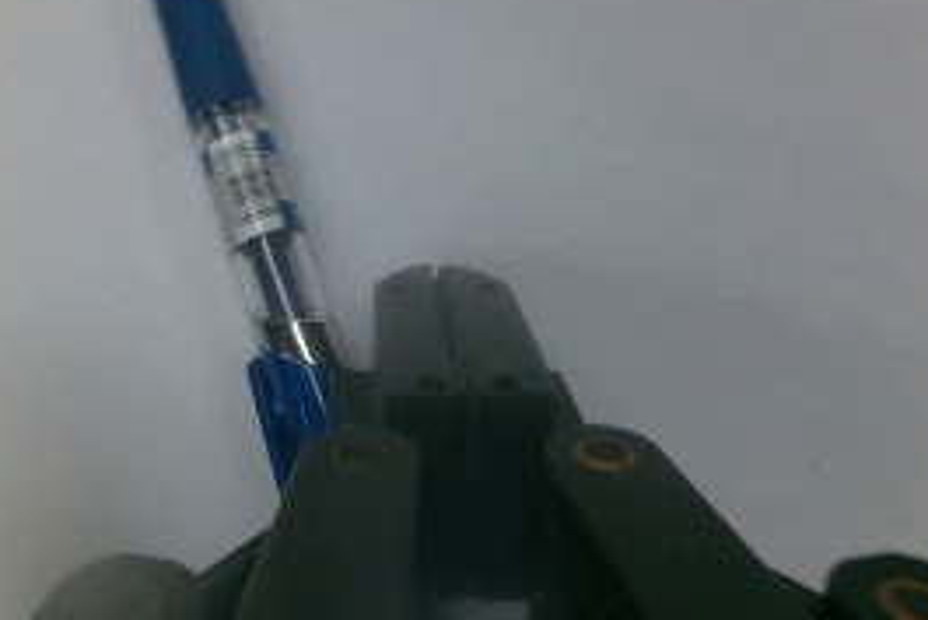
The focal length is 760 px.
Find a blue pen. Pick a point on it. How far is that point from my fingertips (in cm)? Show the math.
Where the fingertips would meet: pixel (426, 327), depth ≈ 11.2 cm
Blue pen: pixel (299, 359), depth ≈ 10.4 cm
Forward = object depth - fingertip depth = 10.4 - 11.2 = -0.8 cm
Right of the fingertips ≈ -1.8 cm
Down from the fingertips ≈ 0.4 cm
Straight-line distance = √(forward² + right² + down²) = √((-0.8)² + (-1.8)² + 0.4²) = 2.0 cm
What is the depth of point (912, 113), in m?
0.112
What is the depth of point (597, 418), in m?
0.110
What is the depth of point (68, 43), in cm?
13.1
